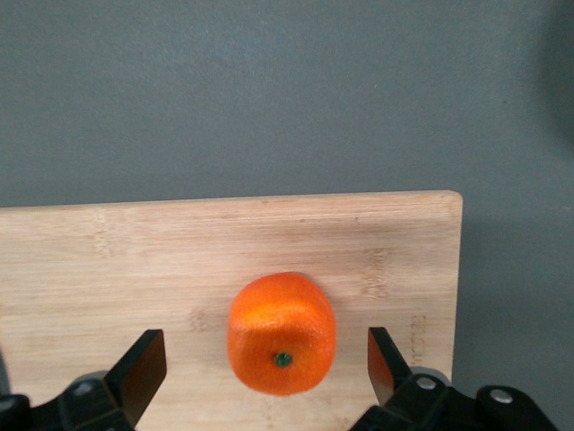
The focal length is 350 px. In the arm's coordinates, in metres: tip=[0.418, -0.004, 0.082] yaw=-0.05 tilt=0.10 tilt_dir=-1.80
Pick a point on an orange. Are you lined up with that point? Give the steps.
Orange: at (282, 334)
Where the gripper would land: (271, 326)
Offset right in the image ≈ 0.005 m
Offset up in the image ≈ -0.005 m
Image right, in the arm's axes = (cos(yaw), sin(yaw)) = (cos(-0.05), sin(-0.05)) = (0.999, -0.050)
Image up, in the arm's axes = (-sin(yaw), cos(yaw)) = (0.050, 0.999)
Move = offset right * image right + offset up * image up = 0.005 * (0.999, -0.050) + (-0.005) * (0.050, 0.999) = (0.005, -0.005) m
New position = tip + move = (0.418, -0.004) + (0.005, -0.005) = (0.423, -0.009) m
Distance to move = sqrt(0.005^2 + (-0.005)^2) = 0.007 m
Lined up (within 0.02 m)? 0.007 < 0.02, so yes
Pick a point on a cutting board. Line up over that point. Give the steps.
Cutting board: at (94, 274)
Where the gripper would land: (271, 326)
Offset right in the image ≈ -0.125 m
Offset up in the image ≈ 0.014 m
Image right, in the arm's axes = (cos(yaw), sin(yaw)) = (cos(-0.05), sin(-0.05)) = (0.999, -0.050)
Image up, in the arm's axes = (-sin(yaw), cos(yaw)) = (0.050, 0.999)
Move = offset right * image right + offset up * image up = -0.125 * (0.999, -0.050) + 0.014 * (0.050, 0.999) = (-0.124, 0.020) m
New position = tip + move = (0.418, -0.004) + (-0.124, 0.020) = (0.294, 0.016) m
Distance to move = sqrt((-0.124)^2 + 0.020^2) = 0.126 m
Lined up to begin with (within 0.02 m)? 0.126 >= 0.02, so no
